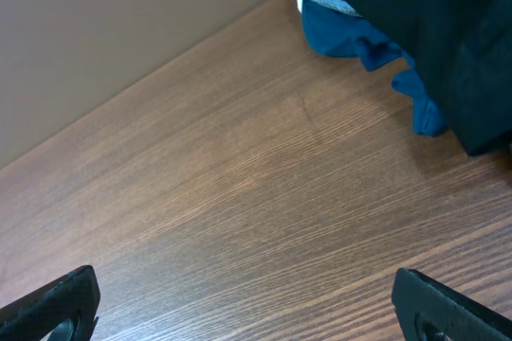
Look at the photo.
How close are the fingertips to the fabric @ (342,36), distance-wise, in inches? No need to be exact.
Distance from the claw tips to the fabric @ (342,36) is estimated at 13 inches.
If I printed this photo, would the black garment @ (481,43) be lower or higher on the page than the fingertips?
The black garment @ (481,43) is higher in the photo.
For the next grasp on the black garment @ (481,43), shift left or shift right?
In the photo, the black garment @ (481,43) is found to the right of the gripper.
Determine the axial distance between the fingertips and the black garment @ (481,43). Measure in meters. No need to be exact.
Along the tool axis, the black garment @ (481,43) sits beyond the tool tip by 0.13 meters.
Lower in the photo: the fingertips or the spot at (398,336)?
In the photo, the spot at (398,336) appears lower than the fingertips.
